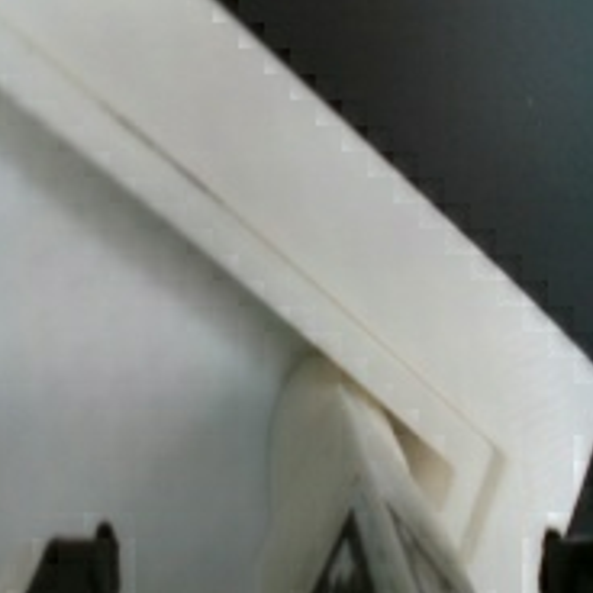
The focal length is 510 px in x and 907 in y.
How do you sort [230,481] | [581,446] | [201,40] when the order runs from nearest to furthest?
[201,40] → [581,446] → [230,481]

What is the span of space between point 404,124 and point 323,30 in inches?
1.01

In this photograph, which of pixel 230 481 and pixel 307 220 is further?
pixel 230 481

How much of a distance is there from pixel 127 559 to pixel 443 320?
0.302ft

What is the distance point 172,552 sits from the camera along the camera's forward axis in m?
0.142

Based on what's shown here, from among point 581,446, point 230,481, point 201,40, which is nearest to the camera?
point 201,40

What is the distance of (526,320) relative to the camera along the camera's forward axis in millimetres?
116

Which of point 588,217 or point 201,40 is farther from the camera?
point 588,217

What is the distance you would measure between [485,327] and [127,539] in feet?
0.323

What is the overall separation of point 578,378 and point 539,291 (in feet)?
0.096

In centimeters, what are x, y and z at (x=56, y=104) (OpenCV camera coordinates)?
(-4.7, -2.1, 10.0)

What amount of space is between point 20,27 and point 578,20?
13.6 cm

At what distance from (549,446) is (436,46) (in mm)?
63

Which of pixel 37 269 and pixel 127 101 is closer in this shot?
pixel 127 101

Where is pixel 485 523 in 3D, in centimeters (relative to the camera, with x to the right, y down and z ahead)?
(4.5, 3.0, 12.1)

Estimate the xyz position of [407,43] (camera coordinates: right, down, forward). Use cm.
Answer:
(2.9, -3.7, 13.4)

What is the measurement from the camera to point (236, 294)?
0.135 metres

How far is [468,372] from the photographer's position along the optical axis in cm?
11.6

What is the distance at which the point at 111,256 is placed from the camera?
0.427 feet

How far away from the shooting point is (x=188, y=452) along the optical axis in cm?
13.9

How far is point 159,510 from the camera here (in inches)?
5.51

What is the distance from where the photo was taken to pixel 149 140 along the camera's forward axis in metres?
0.102

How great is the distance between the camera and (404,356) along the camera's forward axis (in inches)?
4.49
